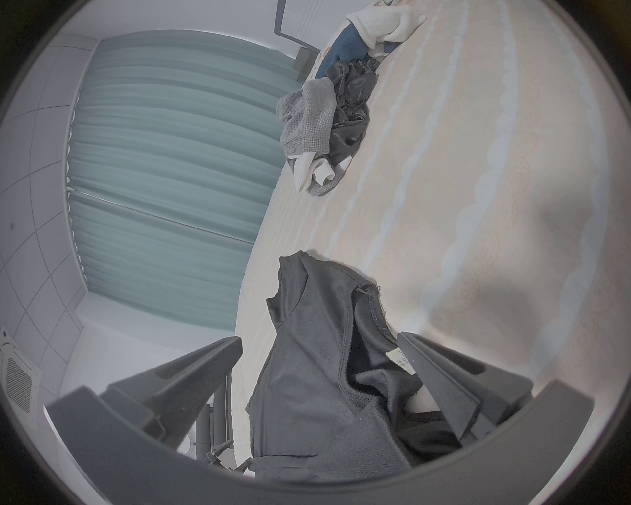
Is the spot at pixel (355, 193) set back farther from the camera than the spot at pixel (292, 289)? Return a boolean.
False
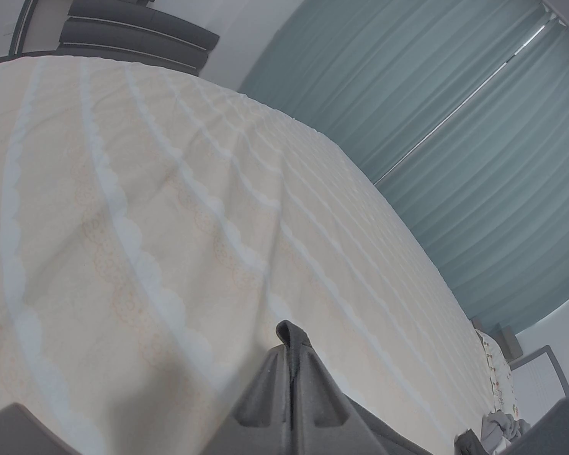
Is the spot at pixel (192, 230) set back farther from the camera than the spot at pixel (181, 168)? Return a boolean.
False
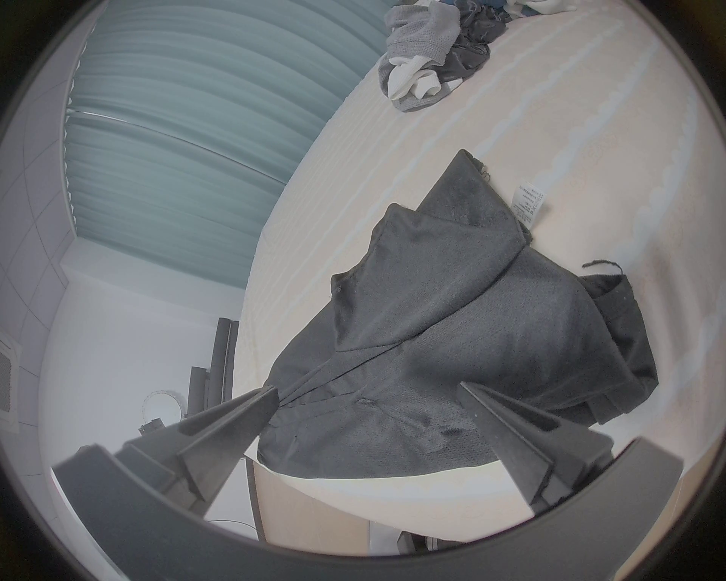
Is the spot at pixel (425, 378) set back farther from the camera than the spot at pixel (261, 224)? Return a boolean.
False
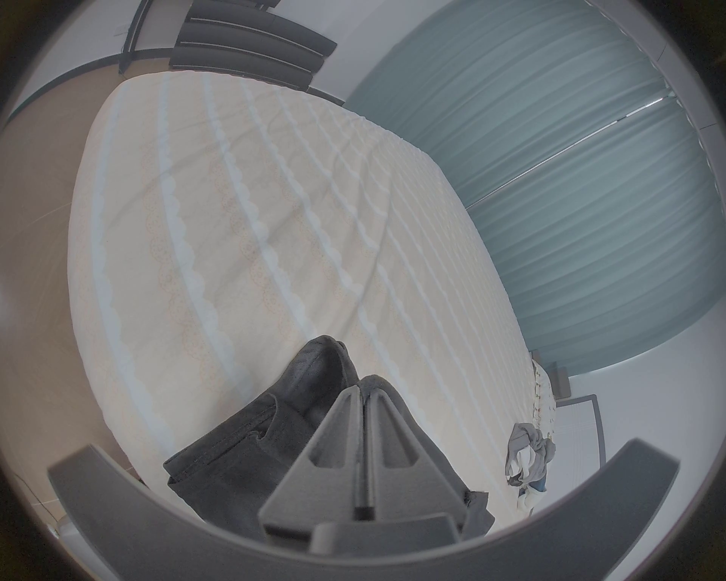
Is the spot at pixel (350, 145) set back farther from the camera than the spot at pixel (524, 243)? Return a boolean.
False
